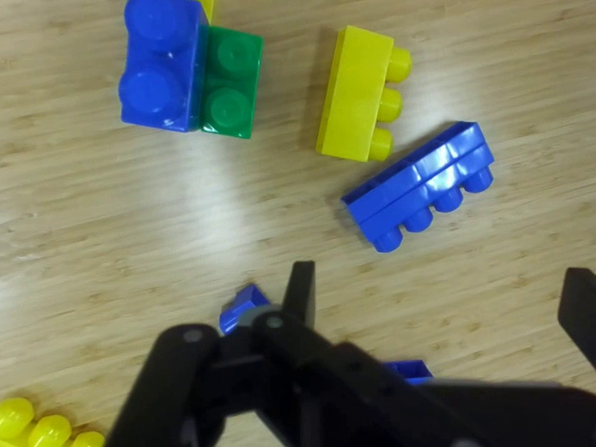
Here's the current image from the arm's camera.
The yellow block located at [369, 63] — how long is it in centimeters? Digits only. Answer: 9.1
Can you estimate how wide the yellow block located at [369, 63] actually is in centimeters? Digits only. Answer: 5.7
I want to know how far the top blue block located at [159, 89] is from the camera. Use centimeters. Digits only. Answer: 20.9
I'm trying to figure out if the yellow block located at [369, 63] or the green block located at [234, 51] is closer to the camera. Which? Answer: green block
